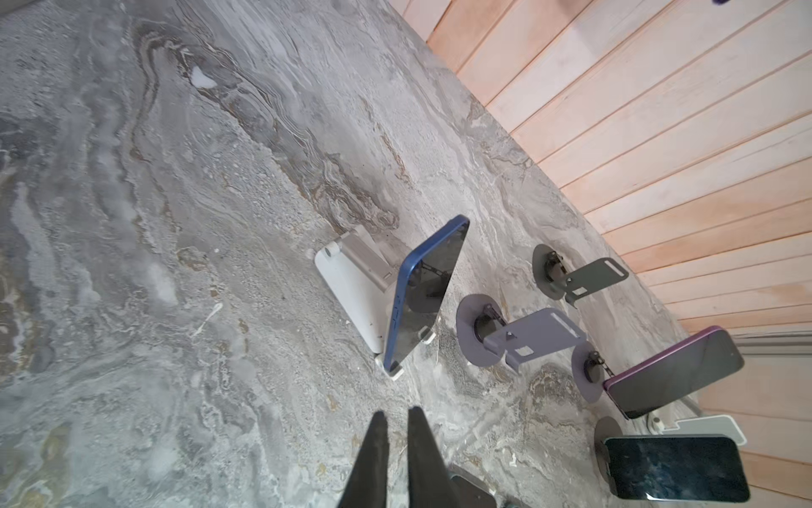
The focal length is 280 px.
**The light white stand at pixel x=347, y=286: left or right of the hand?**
left

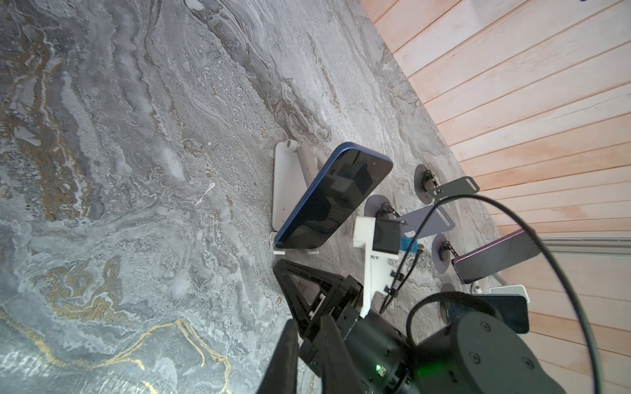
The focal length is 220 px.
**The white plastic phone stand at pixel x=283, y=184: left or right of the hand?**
left

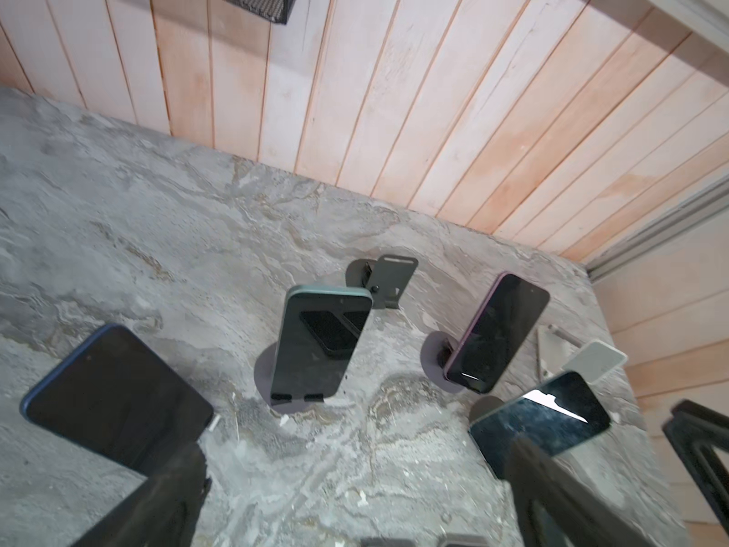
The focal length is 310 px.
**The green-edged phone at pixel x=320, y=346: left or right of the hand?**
left

